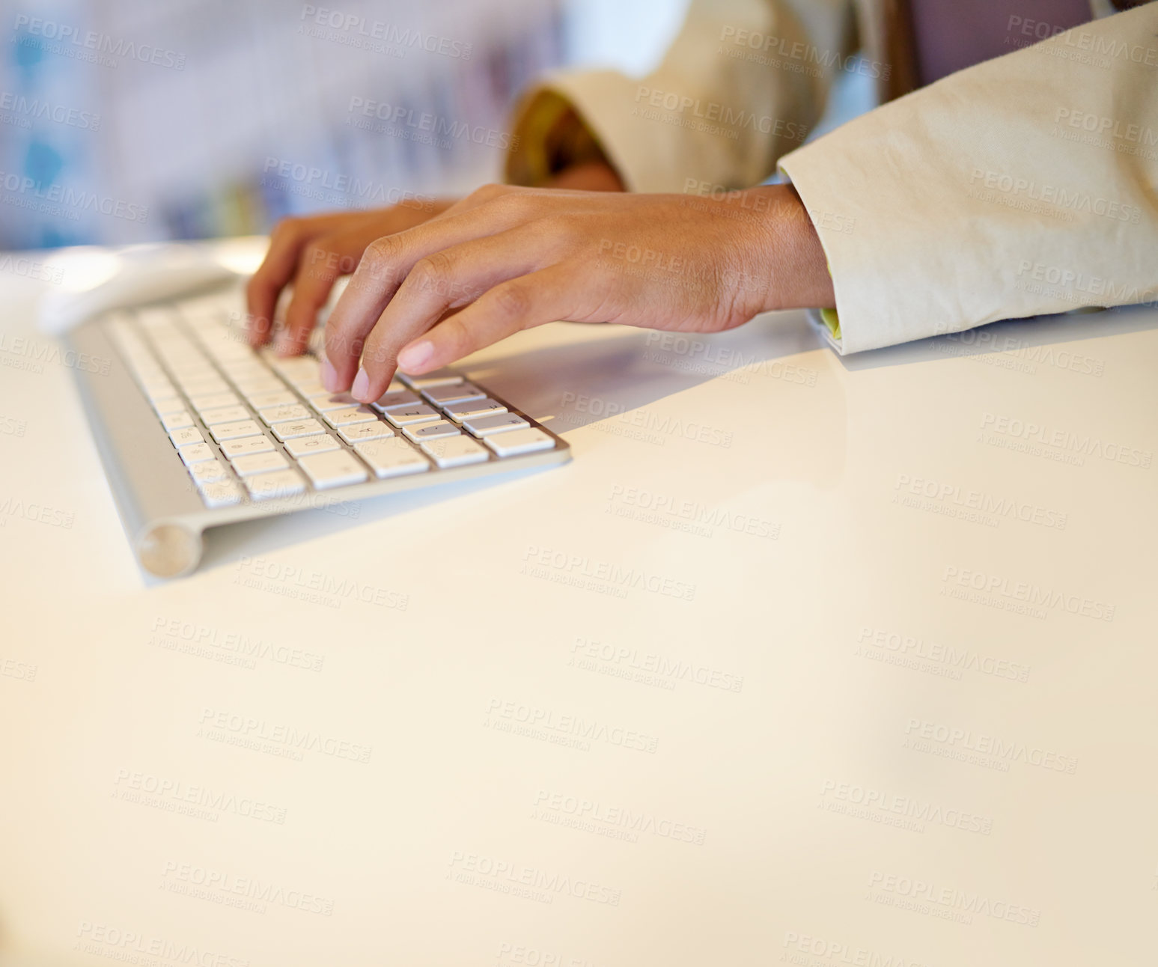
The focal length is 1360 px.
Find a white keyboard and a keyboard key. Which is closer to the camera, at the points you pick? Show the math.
White keyboard: pixel (294, 412), depth: about 43.0 cm
Keyboard key: pixel (391, 457), depth: about 38.0 cm
Compare the depths: 38.0 < 43.0
Answer: keyboard key
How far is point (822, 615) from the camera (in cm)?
33.3
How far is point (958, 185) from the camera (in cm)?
44.6
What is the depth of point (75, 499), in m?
0.404
